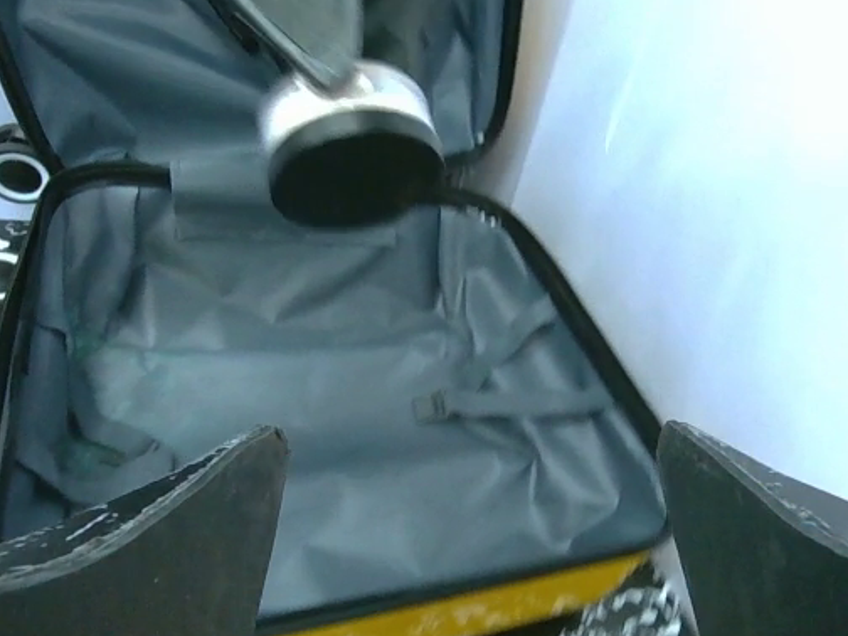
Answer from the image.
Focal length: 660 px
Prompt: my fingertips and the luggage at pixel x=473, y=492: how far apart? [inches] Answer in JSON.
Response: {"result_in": 14.7}

